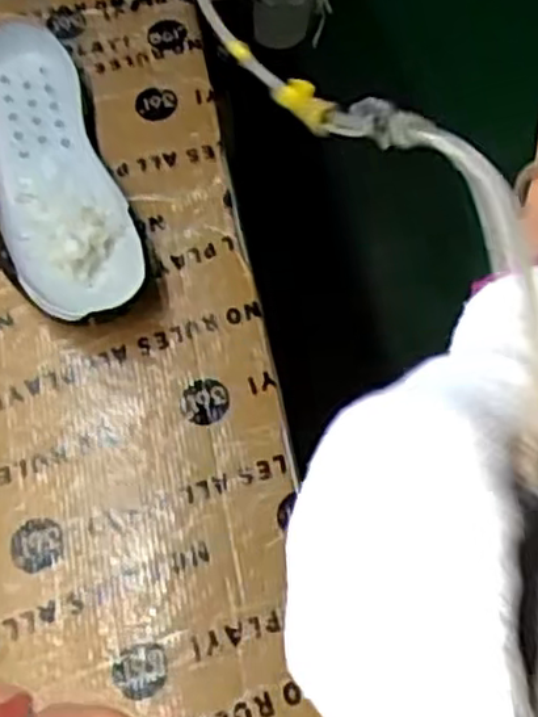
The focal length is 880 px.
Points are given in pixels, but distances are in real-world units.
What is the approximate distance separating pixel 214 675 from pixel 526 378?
1.307 ft

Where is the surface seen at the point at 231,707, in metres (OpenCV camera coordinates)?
(-0.022, 0.207, 0.557)

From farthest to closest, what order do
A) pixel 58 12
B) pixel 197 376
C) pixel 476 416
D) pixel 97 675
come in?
pixel 58 12 > pixel 197 376 > pixel 97 675 > pixel 476 416

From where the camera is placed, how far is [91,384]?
623mm

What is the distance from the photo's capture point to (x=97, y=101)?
2.258ft

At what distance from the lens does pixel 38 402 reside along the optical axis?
24.29 inches

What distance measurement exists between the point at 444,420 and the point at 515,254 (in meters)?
0.098

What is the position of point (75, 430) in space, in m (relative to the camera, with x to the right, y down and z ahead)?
(-0.130, 0.047, 0.611)

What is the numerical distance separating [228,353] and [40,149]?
0.211 metres

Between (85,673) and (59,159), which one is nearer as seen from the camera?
(85,673)

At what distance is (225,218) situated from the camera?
66.3cm

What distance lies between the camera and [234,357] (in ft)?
2.069

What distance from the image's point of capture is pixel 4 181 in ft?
2.126

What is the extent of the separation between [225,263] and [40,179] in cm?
14.9

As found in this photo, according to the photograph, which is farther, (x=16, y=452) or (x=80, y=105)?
(x=80, y=105)

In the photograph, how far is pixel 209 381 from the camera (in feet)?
2.048

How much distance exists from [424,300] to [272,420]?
55.5cm

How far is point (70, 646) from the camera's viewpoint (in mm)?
569

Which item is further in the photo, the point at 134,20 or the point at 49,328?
the point at 134,20

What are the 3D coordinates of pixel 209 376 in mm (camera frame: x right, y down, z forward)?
(-42, 11, 627)

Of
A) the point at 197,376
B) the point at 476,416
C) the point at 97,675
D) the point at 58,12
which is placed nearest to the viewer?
the point at 476,416

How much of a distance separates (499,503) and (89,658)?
429mm

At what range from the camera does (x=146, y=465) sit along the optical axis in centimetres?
60.3
